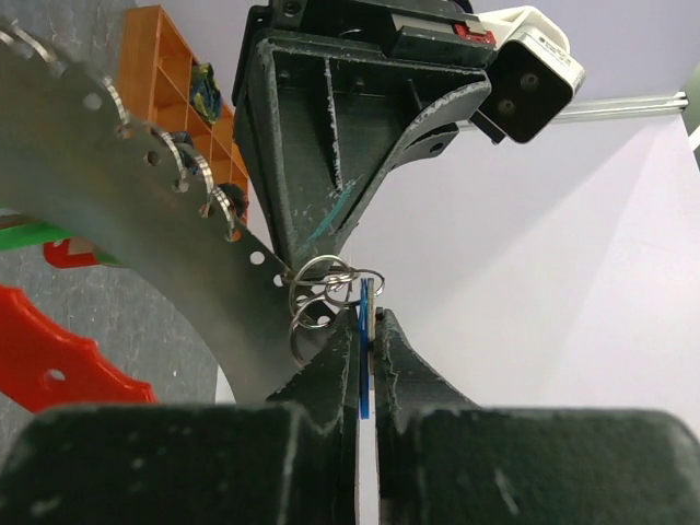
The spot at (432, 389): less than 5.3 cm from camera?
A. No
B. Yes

A. No

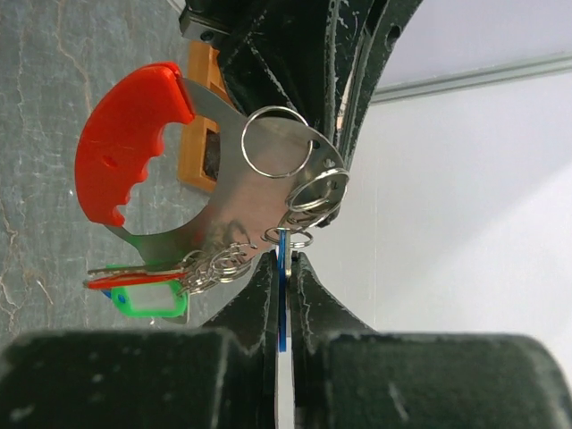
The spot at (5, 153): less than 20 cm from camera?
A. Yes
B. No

B. No

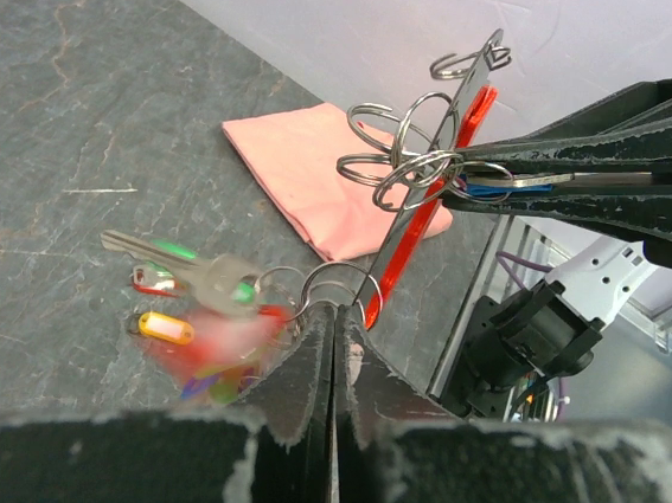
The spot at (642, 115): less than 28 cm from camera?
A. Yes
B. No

A. Yes

